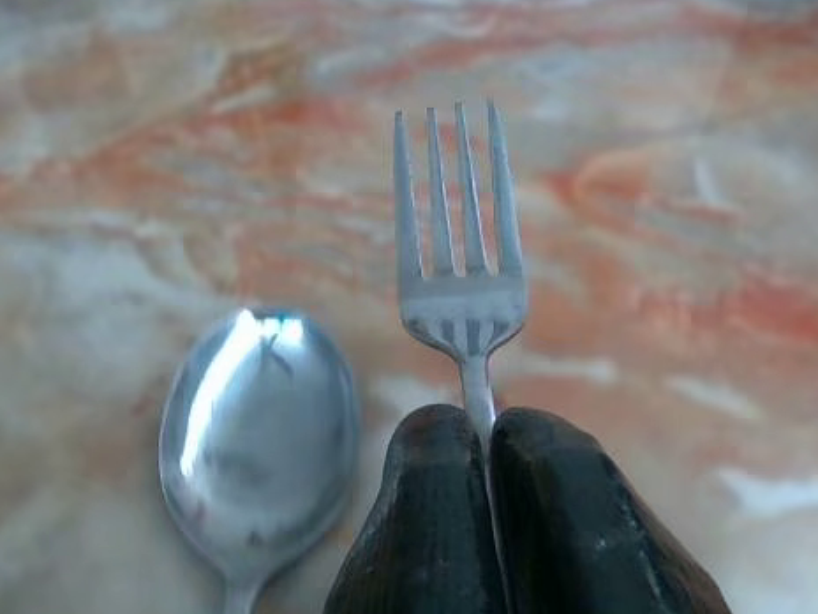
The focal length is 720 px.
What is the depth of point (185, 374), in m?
0.147
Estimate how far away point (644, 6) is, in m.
0.368
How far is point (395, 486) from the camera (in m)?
0.077
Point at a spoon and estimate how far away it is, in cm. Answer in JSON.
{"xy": [258, 438], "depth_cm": 14.0}
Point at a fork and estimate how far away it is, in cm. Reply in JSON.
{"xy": [466, 311], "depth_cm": 13.5}
